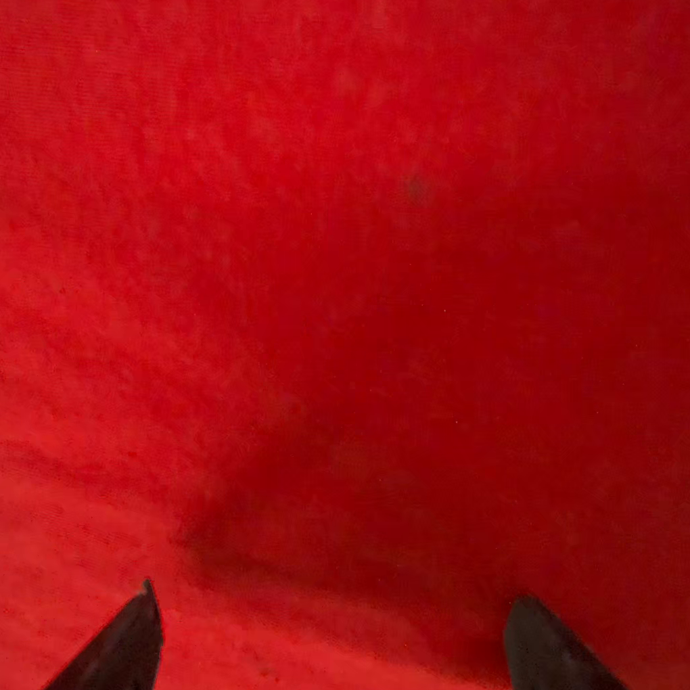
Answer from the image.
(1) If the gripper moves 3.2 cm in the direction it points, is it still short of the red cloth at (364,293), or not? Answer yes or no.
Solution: No.
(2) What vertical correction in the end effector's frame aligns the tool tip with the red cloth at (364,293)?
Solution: 5.9 cm up.
